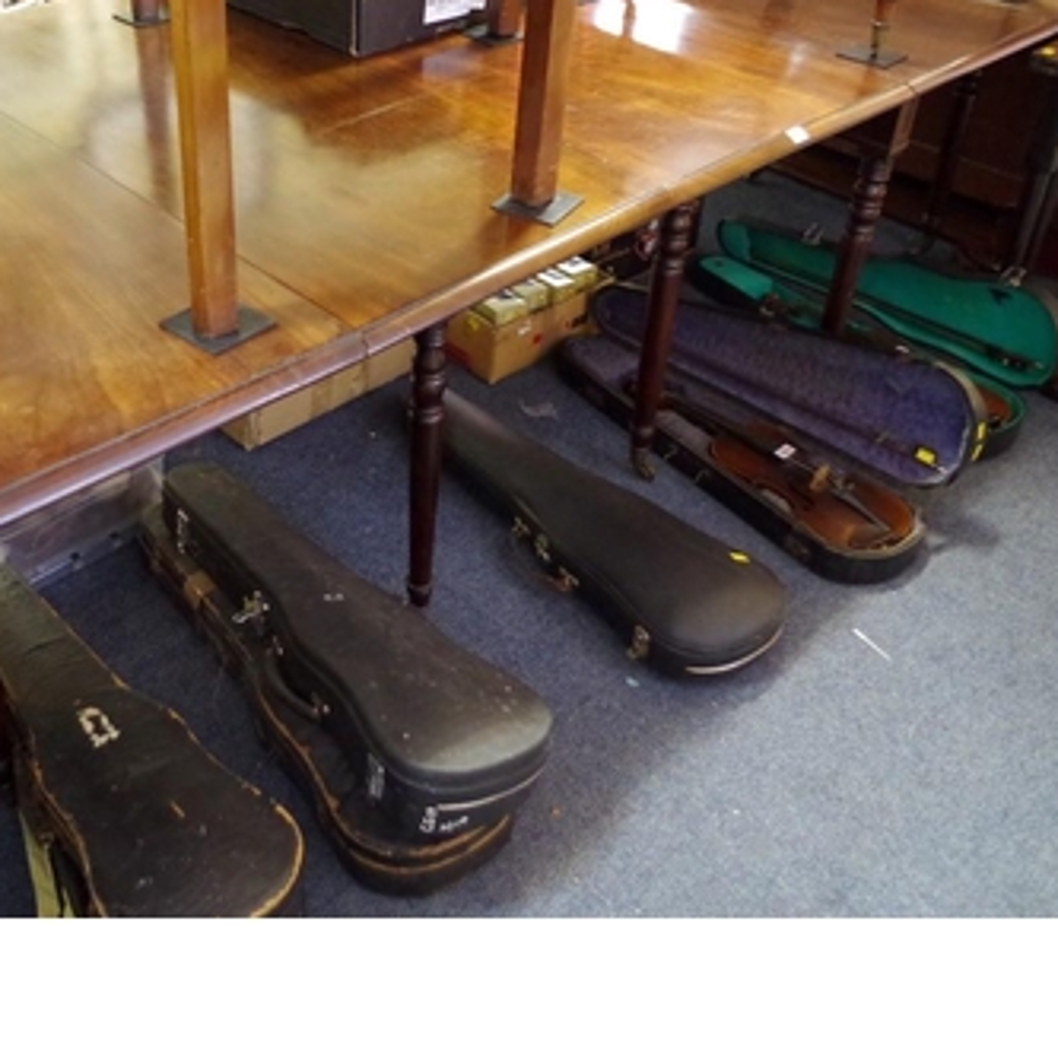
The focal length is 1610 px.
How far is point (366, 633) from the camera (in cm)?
232.2
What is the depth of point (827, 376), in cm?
303.9
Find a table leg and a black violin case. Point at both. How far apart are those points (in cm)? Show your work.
Table leg: at (427, 455), depth ≈ 244.2 cm
Black violin case: at (351, 687), depth ≈ 223.0 cm
Gap across the image ≈ 33.2 cm
Depth gap = 244.2 - 223.0 = 21.2 cm
Total distance = √(gap across the image² + depth gap²) = √(33.2² + 21.2²) = 39.4 cm
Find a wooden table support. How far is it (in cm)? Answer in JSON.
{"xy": [201, 115], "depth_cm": 176.8}
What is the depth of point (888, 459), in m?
2.87
